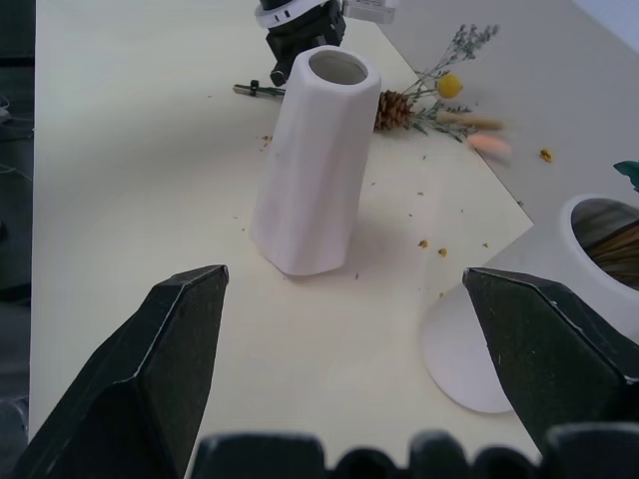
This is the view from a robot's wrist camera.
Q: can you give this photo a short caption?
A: robot gripper over a table with vases and dried flowers
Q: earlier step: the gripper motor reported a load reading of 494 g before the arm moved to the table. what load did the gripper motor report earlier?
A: it reported a load of 494 g.
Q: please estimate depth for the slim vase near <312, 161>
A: 21.0 cm
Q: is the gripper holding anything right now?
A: no, its jaws are open and nothing is held between them.
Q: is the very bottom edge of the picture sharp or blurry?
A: blurry
